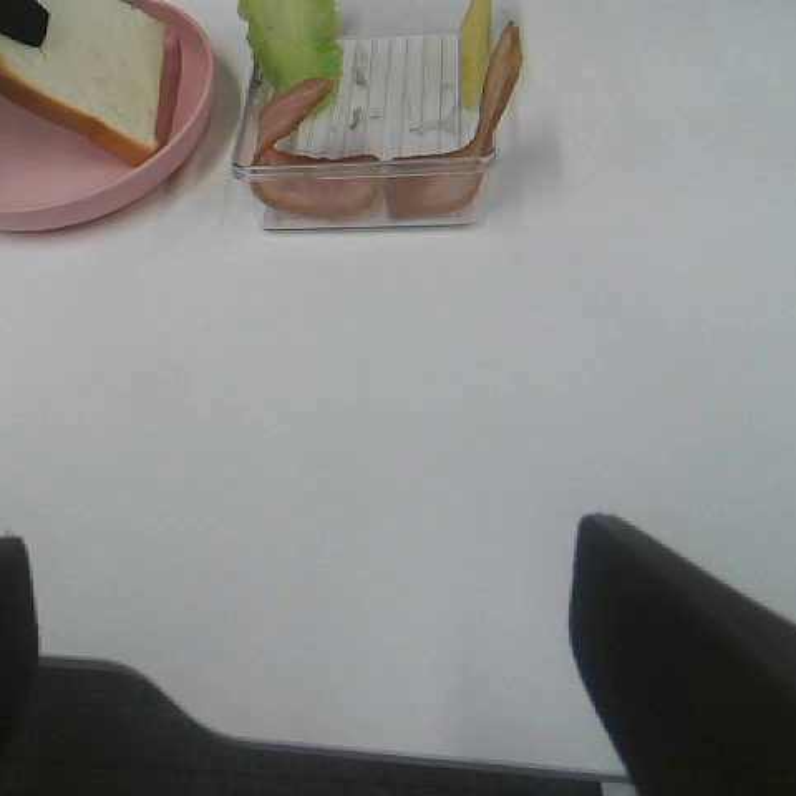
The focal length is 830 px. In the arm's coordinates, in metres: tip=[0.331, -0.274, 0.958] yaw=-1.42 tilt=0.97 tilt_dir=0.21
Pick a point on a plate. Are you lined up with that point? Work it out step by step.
Plate: at (10, 166)
Spot straight below the gripper: below the picture
Offset right in the picture ≈ -0.181 m
Offset up in the picture ≈ 0.347 m
Picture right, in the arm's axes = (cos(yaw), sin(yaw)) = (cos(-1.42), sin(-1.42)) = (0.150, -0.989)
Picture up, in the arm's axes = (-sin(yaw), cos(yaw)) = (0.989, 0.150)
Move = offset right * picture right + offset up * picture up = -0.181 * (0.150, -0.989) + 0.347 * (0.989, 0.150) = (0.316, 0.231) m
New position = tip + move = (0.331, -0.274) + (0.316, 0.231) = (0.647, -0.043) m
Distance to move = sqrt(0.316^2 + 0.231^2) = 0.391 m
Lined up (within 0.02 m)? 0.391 >= 0.02, so no
